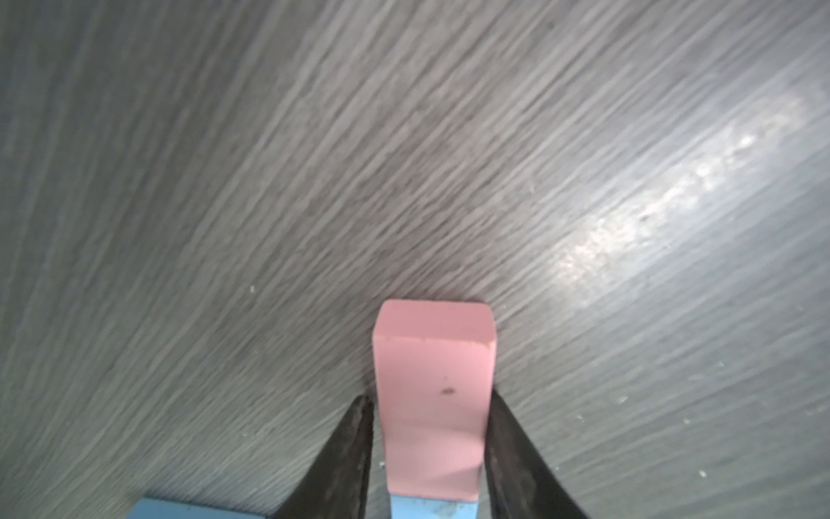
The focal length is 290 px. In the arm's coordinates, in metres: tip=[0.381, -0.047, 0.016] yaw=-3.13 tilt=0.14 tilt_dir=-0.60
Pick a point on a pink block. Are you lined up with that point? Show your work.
Pink block: at (433, 339)
Going straight down, the gripper lands at: (422, 413)
Error right in the image ~ 0.004 m
Error up in the image ~ 0.039 m
Image right, in the arm's axes = (cos(yaw), sin(yaw)) = (cos(-3.13), sin(-3.13)) = (-1.000, -0.012)
Image up, in the arm's axes = (-sin(yaw), cos(yaw)) = (0.012, -1.000)
Move = error right * image right + error up * image up = 0.004 * (-1.000, -0.012) + 0.039 * (0.012, -1.000) = (-0.004, -0.039) m
New position = tip + move = (0.381, -0.047) + (-0.004, -0.039) = (0.377, -0.086) m
Distance to move = sqrt((-0.004)**2 + (-0.039)**2) = 0.039 m
Lined up (within 0.02 m)? 0.039 >= 0.02, so no
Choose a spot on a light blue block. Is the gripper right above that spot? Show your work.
Light blue block: at (413, 503)
Going straight down, the gripper lands at: (422, 413)
Error right in the image ~ -0.001 m
Error up in the image ~ -0.022 m
Image right, in the arm's axes = (cos(yaw), sin(yaw)) = (cos(-3.13), sin(-3.13)) = (-1.000, -0.012)
Image up, in the arm's axes = (-sin(yaw), cos(yaw)) = (0.012, -1.000)
Move = error right * image right + error up * image up = -0.001 * (-1.000, -0.012) + (-0.022) * (0.012, -1.000) = (0.001, 0.022) m
New position = tip + move = (0.381, -0.047) + (0.001, 0.022) = (0.382, -0.025) m
Distance to move = sqrt(0.001**2 + 0.022**2) = 0.022 m
Lined up (within 0.02 m)? 0.022 >= 0.02, so no
